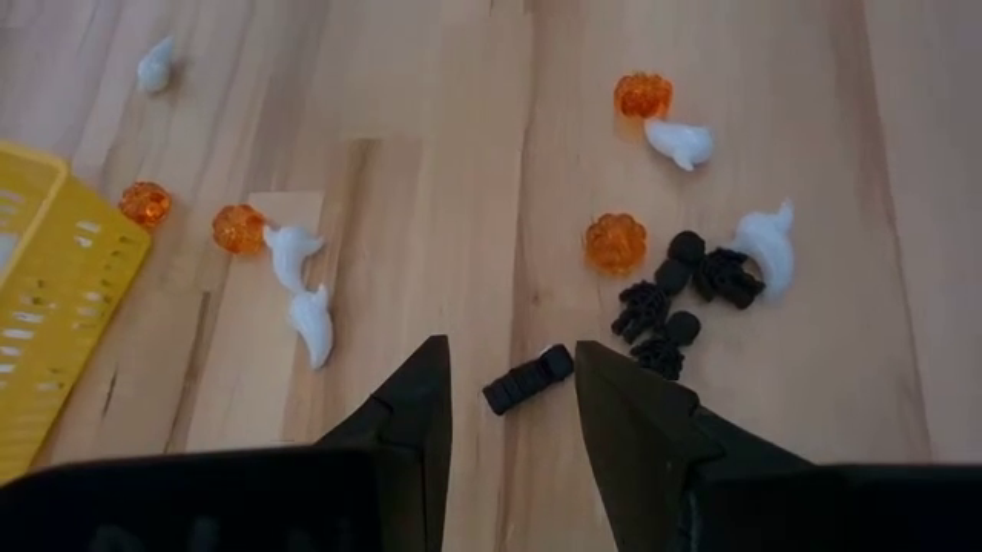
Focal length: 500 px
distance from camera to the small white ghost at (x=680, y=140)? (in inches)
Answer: Approximately 7.5 inches
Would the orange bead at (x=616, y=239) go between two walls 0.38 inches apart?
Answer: No
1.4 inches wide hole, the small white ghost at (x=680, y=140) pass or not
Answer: Yes
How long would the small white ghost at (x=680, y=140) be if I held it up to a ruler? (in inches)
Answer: Approximately 1.0 inches
